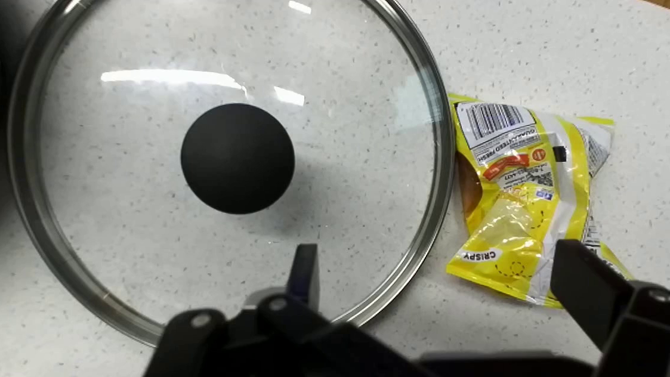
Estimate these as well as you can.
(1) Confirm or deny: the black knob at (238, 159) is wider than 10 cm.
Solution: No
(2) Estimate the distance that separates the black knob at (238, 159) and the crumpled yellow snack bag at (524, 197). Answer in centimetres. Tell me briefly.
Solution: I get 17.7 cm.
